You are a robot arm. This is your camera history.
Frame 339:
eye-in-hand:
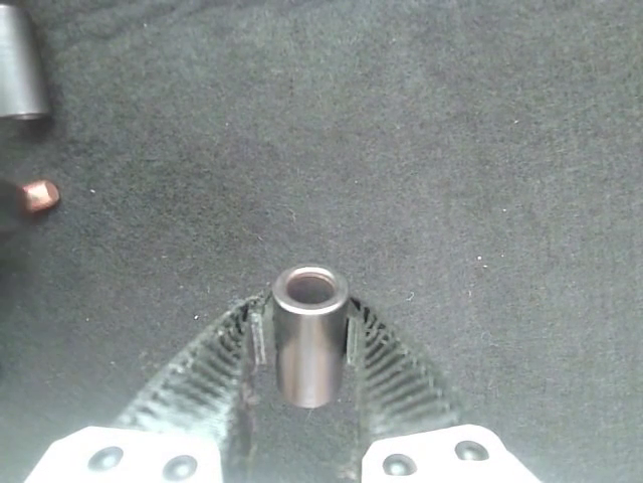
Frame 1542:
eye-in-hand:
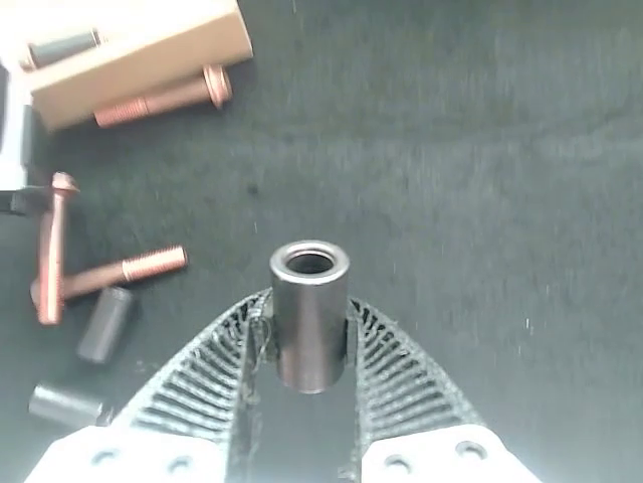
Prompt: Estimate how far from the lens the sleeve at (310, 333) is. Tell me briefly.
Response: Roughly 5 inches from the viewpoint.

